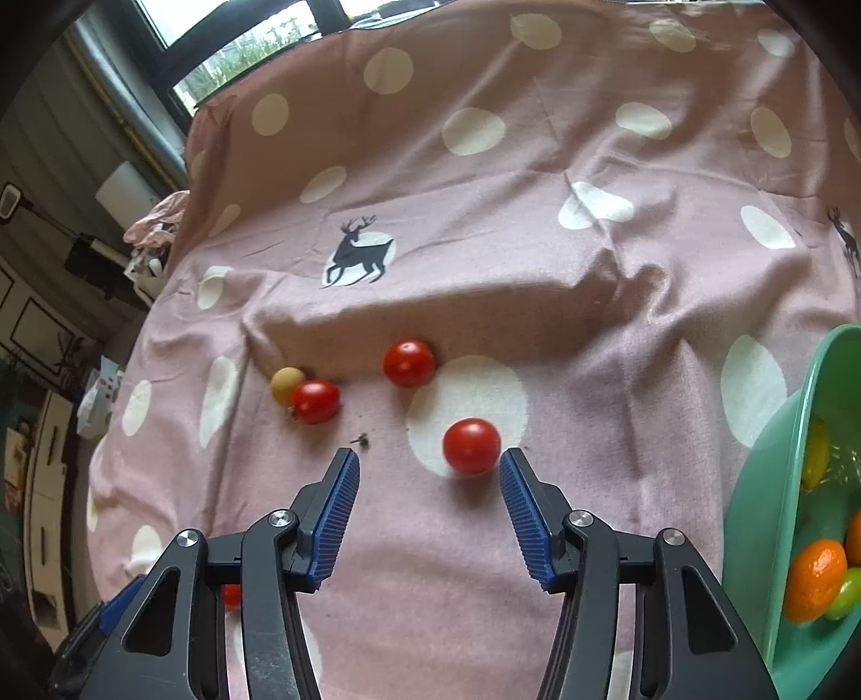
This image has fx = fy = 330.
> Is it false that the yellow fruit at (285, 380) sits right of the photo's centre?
Yes
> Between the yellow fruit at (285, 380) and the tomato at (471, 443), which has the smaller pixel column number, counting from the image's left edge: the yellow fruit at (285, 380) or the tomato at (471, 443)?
The yellow fruit
